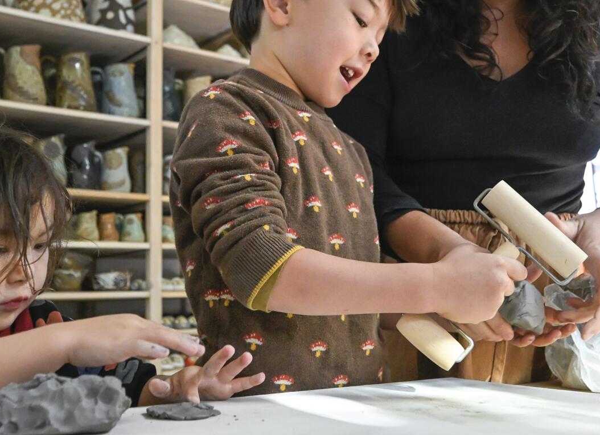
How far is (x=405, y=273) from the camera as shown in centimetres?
66

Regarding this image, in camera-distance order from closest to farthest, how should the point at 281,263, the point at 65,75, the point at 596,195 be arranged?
the point at 281,263 < the point at 65,75 < the point at 596,195

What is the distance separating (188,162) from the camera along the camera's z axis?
69 cm

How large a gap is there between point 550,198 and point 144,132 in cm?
140

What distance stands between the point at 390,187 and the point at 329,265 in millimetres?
297

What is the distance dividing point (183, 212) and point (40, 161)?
169 millimetres

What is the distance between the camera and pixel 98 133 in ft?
7.02

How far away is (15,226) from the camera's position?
2.27 feet

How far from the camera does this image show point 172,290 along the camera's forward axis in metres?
2.16

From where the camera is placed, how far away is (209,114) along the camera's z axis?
721mm

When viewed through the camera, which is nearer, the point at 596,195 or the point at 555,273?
the point at 555,273

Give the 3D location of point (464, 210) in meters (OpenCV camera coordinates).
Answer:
(0.19, -0.01, 0.91)

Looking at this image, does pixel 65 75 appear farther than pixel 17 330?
Yes

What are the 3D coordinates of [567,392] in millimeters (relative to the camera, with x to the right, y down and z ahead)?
(226, 148, 686)

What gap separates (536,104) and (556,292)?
0.28 meters

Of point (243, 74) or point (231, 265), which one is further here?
point (243, 74)

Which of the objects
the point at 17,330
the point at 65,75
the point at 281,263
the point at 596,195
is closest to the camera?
the point at 281,263

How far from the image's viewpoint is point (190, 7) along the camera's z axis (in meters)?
2.29

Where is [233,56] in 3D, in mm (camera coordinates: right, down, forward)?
(-215, -525, 2406)

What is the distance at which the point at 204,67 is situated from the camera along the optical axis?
7.87 feet

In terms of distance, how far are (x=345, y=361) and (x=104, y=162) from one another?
1443mm

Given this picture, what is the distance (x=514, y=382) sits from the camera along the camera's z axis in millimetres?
913

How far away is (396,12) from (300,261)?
0.40 m
